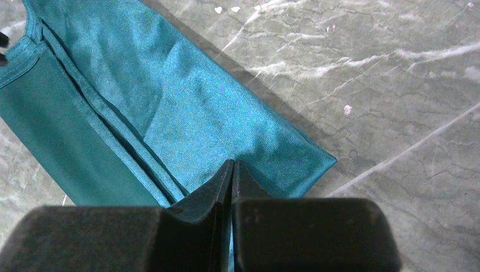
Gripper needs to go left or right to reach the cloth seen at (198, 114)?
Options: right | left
left
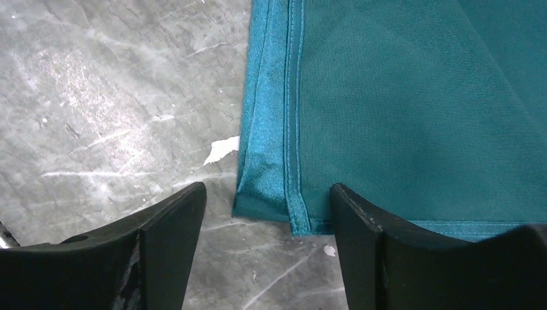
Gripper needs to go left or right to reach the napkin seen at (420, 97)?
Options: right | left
right
